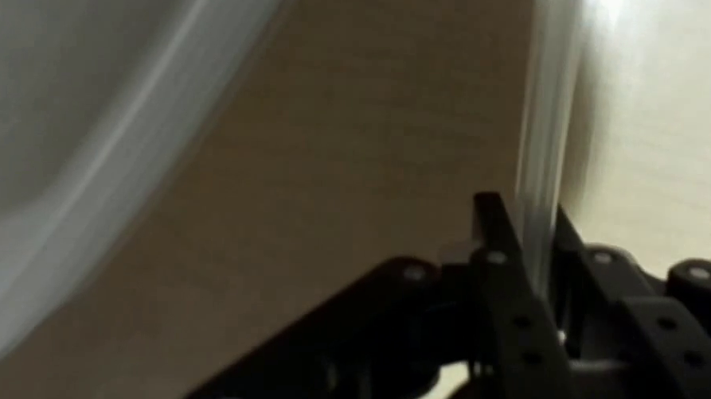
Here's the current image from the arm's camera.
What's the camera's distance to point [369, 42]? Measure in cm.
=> around 18.4 cm
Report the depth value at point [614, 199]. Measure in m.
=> around 0.201 m
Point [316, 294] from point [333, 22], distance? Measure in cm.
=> around 9.4 cm
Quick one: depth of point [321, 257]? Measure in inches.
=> around 8.1 in
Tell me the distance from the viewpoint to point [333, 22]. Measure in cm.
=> around 18.3 cm
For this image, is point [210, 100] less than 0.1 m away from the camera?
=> nope
